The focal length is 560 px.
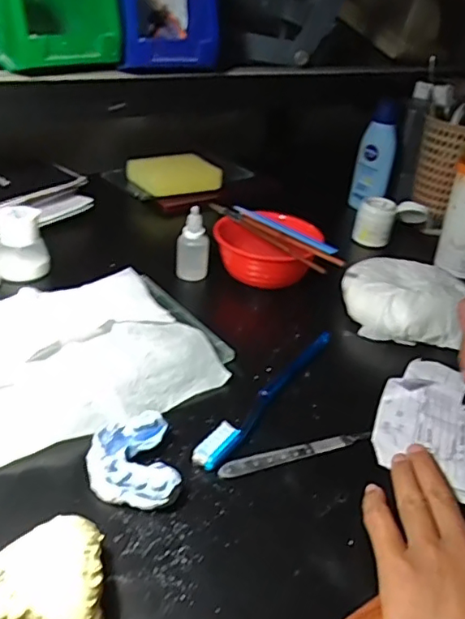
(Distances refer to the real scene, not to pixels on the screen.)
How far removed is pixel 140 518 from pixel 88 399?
0.332ft

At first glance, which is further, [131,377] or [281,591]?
[131,377]

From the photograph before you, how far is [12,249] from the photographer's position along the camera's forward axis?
1.790ft

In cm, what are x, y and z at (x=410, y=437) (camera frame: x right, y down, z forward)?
(13.1, 9.4, 41.0)

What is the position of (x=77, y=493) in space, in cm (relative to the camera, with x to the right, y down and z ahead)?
(-9.6, 11.4, 34.8)

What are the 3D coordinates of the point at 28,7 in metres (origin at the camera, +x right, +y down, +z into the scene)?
(-0.221, -0.328, 0.607)

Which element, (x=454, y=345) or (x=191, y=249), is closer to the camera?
(x=454, y=345)

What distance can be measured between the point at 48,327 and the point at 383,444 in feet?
0.904

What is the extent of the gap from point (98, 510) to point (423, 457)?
21.9 cm

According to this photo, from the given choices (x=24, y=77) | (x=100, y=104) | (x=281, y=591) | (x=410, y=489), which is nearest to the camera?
(x=281, y=591)

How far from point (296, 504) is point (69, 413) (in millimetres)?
167

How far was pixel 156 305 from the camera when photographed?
0.504m

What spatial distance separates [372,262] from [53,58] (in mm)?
355

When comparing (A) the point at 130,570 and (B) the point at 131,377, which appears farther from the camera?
(B) the point at 131,377

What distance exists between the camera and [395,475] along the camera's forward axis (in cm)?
37.2

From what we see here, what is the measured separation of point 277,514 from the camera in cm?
34.4

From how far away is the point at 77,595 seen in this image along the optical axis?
260mm

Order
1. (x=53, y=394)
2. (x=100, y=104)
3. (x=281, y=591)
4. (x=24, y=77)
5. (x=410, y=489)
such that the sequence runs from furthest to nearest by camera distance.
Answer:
1. (x=100, y=104)
2. (x=24, y=77)
3. (x=53, y=394)
4. (x=410, y=489)
5. (x=281, y=591)

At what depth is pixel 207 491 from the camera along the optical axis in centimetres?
35.7

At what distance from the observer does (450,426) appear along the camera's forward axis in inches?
16.74

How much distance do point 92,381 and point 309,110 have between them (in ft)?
1.756

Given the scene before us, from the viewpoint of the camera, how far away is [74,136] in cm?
73.9

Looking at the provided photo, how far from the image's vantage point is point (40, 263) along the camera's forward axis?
0.555m
